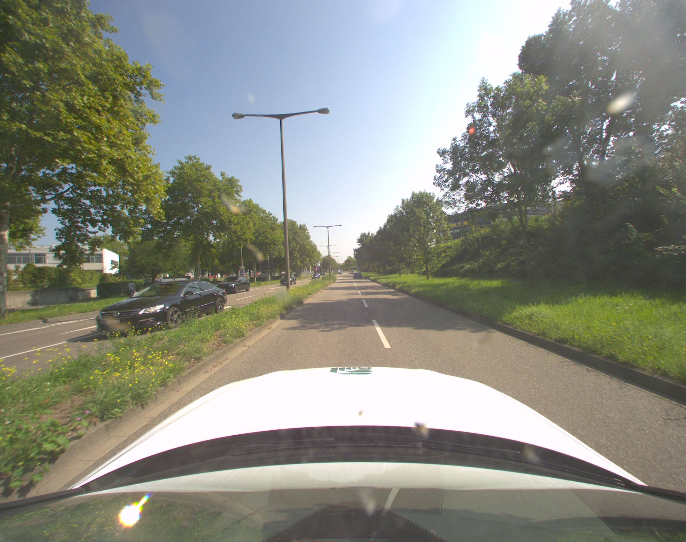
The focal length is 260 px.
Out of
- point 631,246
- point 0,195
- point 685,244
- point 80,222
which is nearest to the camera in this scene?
point 685,244

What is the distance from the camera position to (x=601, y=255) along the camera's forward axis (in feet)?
36.4

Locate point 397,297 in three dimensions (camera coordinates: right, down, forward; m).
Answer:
(2.83, 1.57, 14.69)

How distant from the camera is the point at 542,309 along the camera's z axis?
6231 mm

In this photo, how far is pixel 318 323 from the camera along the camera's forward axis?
7755mm

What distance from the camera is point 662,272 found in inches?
323

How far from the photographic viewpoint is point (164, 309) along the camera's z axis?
7447 mm

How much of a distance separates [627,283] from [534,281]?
4.13 m

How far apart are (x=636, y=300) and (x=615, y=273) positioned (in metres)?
4.53

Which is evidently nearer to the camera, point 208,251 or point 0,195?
point 0,195

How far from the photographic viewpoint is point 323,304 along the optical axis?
40.6 ft

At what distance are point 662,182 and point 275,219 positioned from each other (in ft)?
130

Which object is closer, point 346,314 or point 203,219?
point 346,314

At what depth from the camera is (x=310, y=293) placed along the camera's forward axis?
15915 millimetres

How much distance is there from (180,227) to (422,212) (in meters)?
22.3

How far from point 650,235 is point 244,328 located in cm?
1541

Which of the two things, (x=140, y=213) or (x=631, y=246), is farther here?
(x=140, y=213)

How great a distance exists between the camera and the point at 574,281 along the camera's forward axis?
11.6 meters

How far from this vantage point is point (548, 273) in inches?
556

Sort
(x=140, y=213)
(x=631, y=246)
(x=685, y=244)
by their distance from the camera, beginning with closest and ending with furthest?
(x=685, y=244) < (x=631, y=246) < (x=140, y=213)

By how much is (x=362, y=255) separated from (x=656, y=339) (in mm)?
68760

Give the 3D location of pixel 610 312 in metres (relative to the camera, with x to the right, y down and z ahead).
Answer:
(6.18, 1.00, 6.04)

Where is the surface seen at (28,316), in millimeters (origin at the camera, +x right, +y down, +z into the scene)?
(-14075, 2032, 11317)
